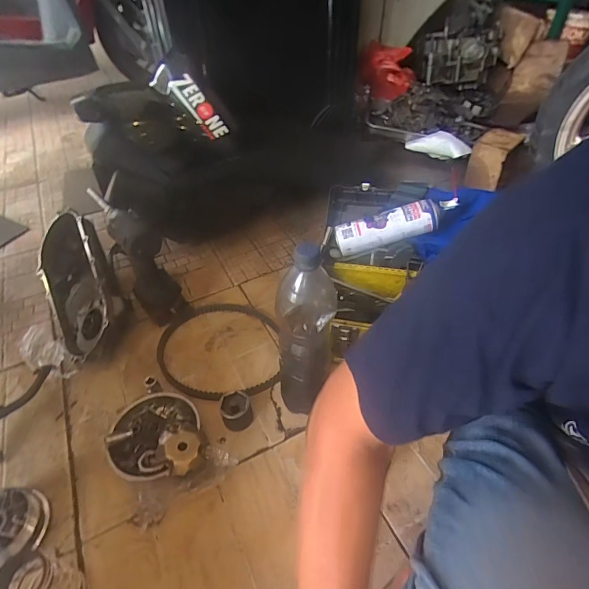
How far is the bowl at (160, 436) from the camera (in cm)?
64.2
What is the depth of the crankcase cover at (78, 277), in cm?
86.3
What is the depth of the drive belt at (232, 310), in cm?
79.7
